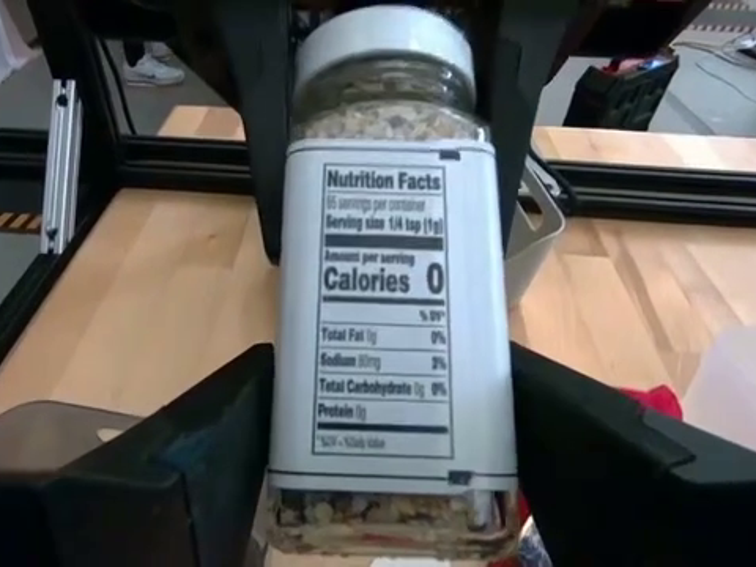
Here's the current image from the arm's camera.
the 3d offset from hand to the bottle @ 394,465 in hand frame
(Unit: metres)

right: 0.000 m, down: 0.001 m and back: 0.029 m

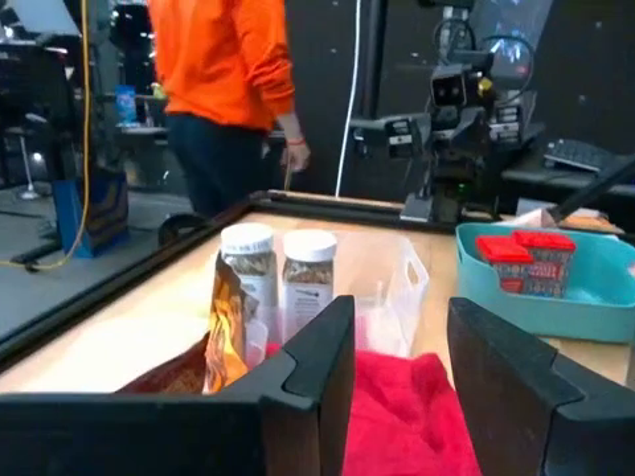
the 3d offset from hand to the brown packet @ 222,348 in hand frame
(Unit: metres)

left: 0.086 m, down: 0.087 m and forward: 0.116 m

